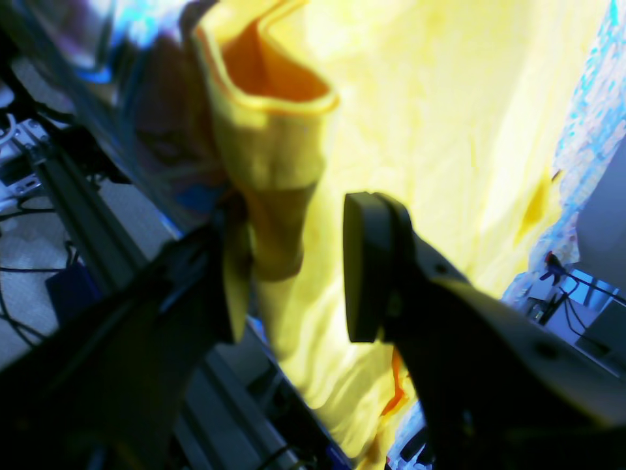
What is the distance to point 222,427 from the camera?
256mm

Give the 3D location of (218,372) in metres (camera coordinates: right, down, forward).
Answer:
(-0.077, 0.111, 0.284)

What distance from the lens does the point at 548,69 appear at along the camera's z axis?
0.30 metres

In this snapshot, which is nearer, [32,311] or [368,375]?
[368,375]

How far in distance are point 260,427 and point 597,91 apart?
547 millimetres

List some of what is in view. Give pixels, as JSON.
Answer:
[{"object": "T-shirt", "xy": [428, 130]}]

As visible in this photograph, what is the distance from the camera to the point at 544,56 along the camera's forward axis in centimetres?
28.5

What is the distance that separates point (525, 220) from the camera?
19.24 inches

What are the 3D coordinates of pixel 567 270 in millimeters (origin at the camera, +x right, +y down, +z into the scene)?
(733, 103, 1018)

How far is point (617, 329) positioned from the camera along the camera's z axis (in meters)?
1.35

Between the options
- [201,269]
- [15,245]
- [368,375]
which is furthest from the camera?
[15,245]

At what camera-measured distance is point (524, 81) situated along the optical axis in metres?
0.28

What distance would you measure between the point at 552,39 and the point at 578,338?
1771 millimetres

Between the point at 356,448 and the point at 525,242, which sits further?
the point at 525,242

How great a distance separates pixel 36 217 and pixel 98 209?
52.4 centimetres

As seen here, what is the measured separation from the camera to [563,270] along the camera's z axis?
100.6 cm

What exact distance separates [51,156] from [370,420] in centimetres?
56.5

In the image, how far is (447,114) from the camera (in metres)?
0.22
